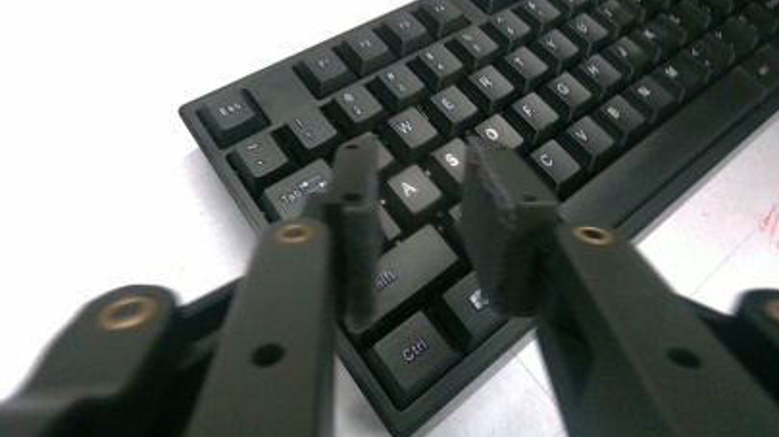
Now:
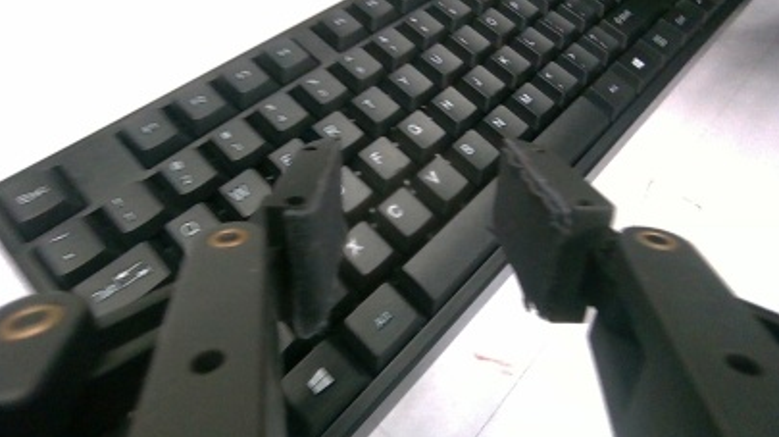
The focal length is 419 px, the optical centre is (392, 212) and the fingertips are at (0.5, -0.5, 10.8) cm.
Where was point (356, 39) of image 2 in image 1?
[506, 3]
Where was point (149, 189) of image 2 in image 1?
[323, 115]
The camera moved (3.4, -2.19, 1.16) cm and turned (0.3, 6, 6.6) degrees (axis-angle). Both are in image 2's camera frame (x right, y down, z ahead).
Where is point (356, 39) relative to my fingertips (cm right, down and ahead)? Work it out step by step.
Same point in image 1: (506, 3)
Lens distortion: small
Without the rotation = (506, 3) rotated by (-0.3, -6, -6.6) degrees = (436, 1)
Disparity in x = 436 - 356 = 80 px
Pixels from centre = 436 - 392 = 44 px
Depth = (focal length * move right - pixels from centre * move ahead) / disparity = (419 * 3.4 - 44 * 1.16) / 80 = (1424.6 - 51.04) / 80 = 1373.56 / 80 = 17.2 cm
Right of the camera = (x - centre x) * depth / focal length = (356 - 392) * 17.2 / 419 = -1.5 cm
Down from the camera = (y - centre y) * depth / focal length = (39 - 212) * 17.2 / 419 = -7.1 cm
From the fingertips = (right, down, depth) - fingertips = (-1.5, -7.1, 17.2) - (0.5, -0.5, 10.8) = (-2.0, -6.6, 6.4) cm
Would closing now pinch that exact spot? no
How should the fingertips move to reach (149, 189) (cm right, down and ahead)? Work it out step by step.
Same point in image 1: (323, 115)
Lens distortion: small
Without the rotation = (323, 115) rotated by (-0.3, -6, -6.6) degrees = (266, 126)
Disparity in x = 266 - 149 = 117 px
Pixels from centre = 266 - 392 = -126 px
Depth = (focal length * move right - pixels from centre * move ahead) / disparity = (419 * 3.4 - (-126) * 1.16) / 117 = (1424.6 - (-146.16)) / 117 = 1570.76 / 117 = 13.4 cm
Right of the camera = (x - centre x) * depth / focal length = (149 - 392) * 13.4 / 419 = -7.8 cm
Down from the camera = (y - centre y) * depth / focal length = (189 - 212) * 13.4 / 419 = -0.7 cm
From the fingertips = (right, down, depth) - fingertips = (-7.8, -0.7, 13.4) - (0.5, -0.5, 10.8) = (-8.3, -0.2, 2.6) cm
Would closing now pinch that exact spot? no
